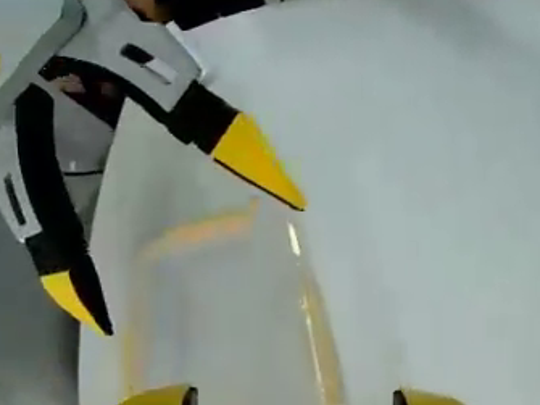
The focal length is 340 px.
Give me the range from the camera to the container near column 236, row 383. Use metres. 0.209 m
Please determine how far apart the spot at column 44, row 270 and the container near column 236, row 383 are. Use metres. 0.144 m
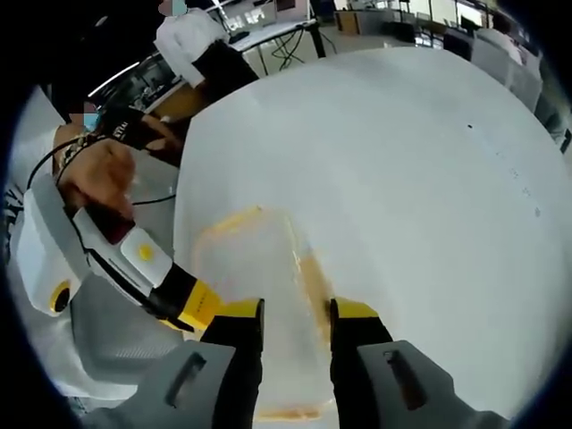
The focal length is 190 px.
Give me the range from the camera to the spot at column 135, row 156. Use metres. 0.294 m
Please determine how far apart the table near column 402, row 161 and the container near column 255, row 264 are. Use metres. 0.236 m
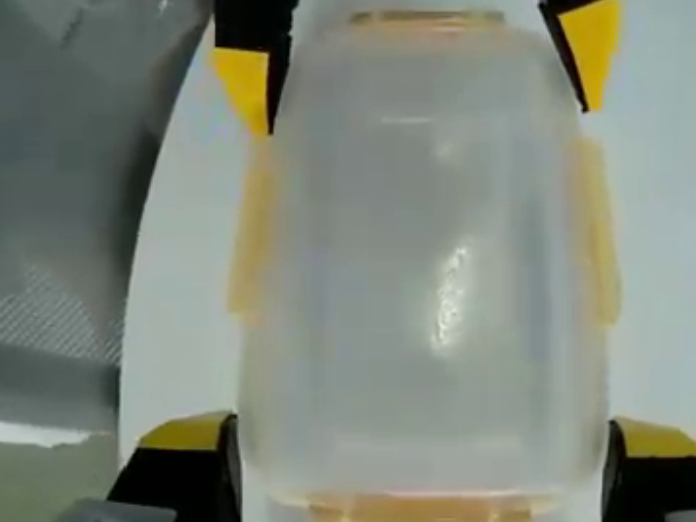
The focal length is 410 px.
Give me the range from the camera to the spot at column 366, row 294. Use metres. 0.169 m
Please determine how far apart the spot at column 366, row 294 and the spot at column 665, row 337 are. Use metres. 0.144 m
